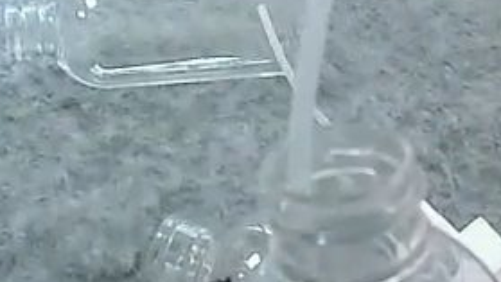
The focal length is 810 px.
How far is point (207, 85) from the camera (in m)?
0.307
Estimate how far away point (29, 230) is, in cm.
24.2
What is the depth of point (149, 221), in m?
0.255
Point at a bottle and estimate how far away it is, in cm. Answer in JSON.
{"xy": [119, 29], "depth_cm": 31.7}
